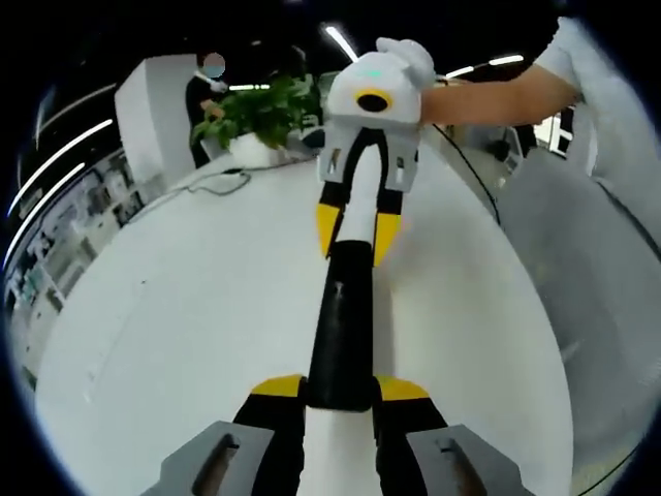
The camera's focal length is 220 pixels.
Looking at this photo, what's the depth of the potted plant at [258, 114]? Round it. 46 centimeters
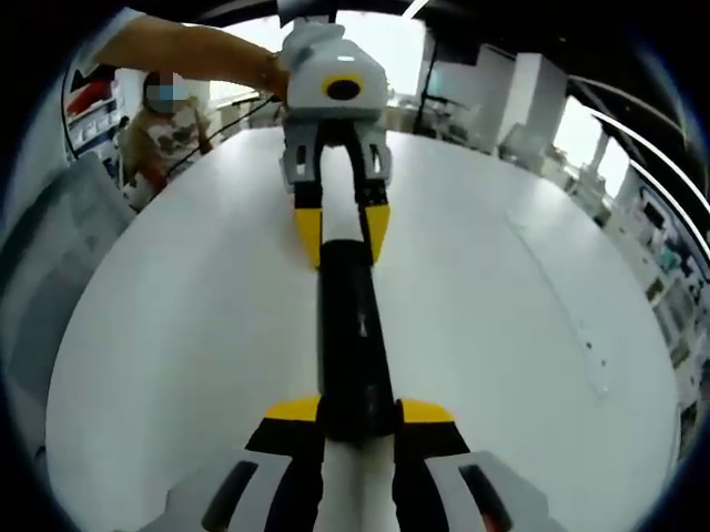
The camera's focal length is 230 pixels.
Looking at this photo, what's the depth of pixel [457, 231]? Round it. 25 centimeters
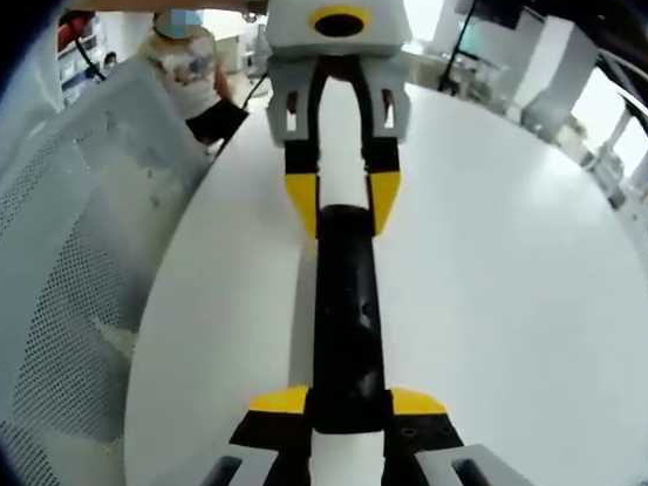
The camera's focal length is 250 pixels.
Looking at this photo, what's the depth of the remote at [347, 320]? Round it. 12 centimeters
